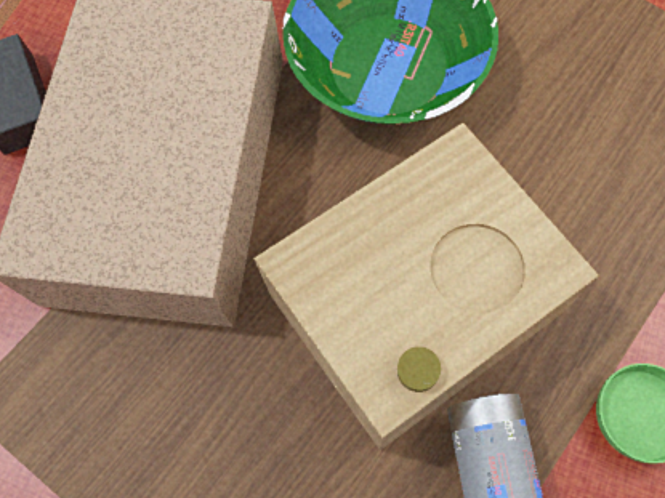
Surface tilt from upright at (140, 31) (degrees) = 90
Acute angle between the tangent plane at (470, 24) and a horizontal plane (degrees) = 55
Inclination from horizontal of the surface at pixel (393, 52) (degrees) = 0
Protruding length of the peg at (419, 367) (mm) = 8
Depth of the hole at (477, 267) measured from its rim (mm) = 4
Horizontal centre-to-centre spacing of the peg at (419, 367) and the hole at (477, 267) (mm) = 69
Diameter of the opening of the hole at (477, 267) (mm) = 54
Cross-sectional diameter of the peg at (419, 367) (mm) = 23
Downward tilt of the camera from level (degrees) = 68
